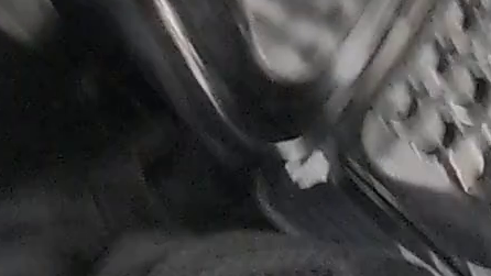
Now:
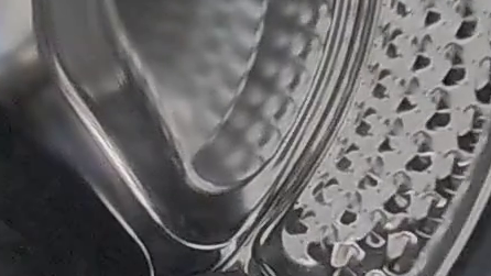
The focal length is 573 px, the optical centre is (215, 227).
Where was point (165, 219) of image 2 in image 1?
[232, 113]
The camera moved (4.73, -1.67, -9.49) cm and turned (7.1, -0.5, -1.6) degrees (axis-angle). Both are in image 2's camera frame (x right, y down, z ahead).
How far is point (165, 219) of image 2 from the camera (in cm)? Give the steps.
Match in image 1: (232, 113)
Lens distortion: small
Corrected for the turn = (232, 113) rotated by (-7.1, 0.5, 1.6) degrees = (239, 186)
Disparity in x = 239 − 165 = 74 px
Pixels from centre = 239 − 215 = 24 px
Depth = (focal length × move right − pixels from centre × move ahead) / disparity = (573 × 4.73 − 24 × (-9.49)) / 74 = (2710.29 − (-227.76)) / 74 = 2938.05 / 74 = 39.7 cm
